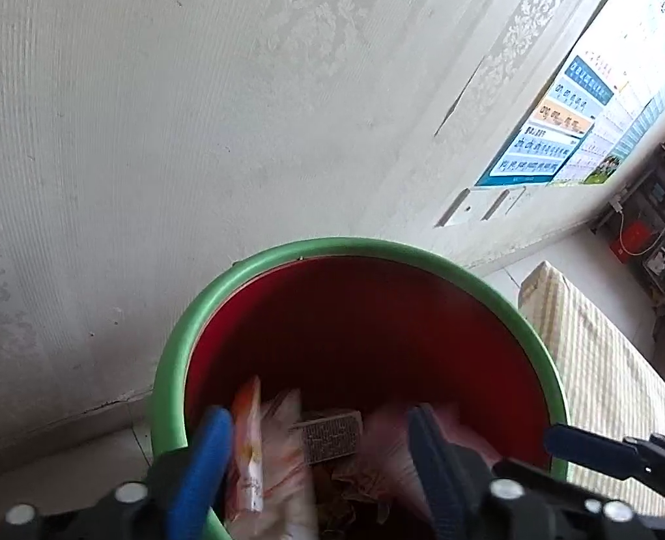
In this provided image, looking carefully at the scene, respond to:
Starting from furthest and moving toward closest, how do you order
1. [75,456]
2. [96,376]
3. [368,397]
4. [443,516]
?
[75,456], [96,376], [368,397], [443,516]

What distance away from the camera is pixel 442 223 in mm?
670

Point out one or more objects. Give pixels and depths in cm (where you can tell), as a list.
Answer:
- bin (169, 360): 16.4 cm
- orange-and-white packet (273, 490)

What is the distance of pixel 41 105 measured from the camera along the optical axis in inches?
6.78

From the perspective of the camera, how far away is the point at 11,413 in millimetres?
345

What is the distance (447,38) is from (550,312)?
29.1 cm

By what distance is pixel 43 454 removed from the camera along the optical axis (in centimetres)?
44.0

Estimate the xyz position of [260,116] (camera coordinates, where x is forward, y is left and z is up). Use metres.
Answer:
(0.287, 0.053, 0.118)

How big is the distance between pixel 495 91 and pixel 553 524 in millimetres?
489

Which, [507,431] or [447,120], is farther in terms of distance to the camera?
[447,120]

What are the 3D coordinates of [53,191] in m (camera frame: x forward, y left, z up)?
(0.221, 0.187, 0.058)

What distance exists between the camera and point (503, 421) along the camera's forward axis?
10.20 inches

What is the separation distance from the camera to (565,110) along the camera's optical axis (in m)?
0.590

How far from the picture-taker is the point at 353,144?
1.246ft

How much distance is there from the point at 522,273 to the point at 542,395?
3.960 feet

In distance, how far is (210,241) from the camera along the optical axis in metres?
0.368

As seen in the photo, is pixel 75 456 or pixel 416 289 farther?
pixel 75 456

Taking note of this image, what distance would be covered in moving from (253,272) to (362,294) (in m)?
0.095
